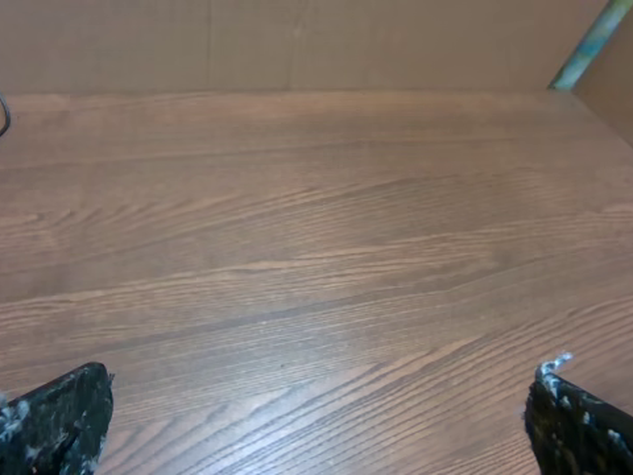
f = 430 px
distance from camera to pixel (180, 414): 41.5 centimeters
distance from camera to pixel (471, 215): 68.2 centimeters
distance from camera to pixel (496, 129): 86.6 centimeters
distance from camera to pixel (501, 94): 96.8 centimeters
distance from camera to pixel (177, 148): 64.7 centimeters
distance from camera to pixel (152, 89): 72.1 centimeters
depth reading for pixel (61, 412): 7.8 centimeters
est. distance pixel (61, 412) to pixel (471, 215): 67.5 centimeters
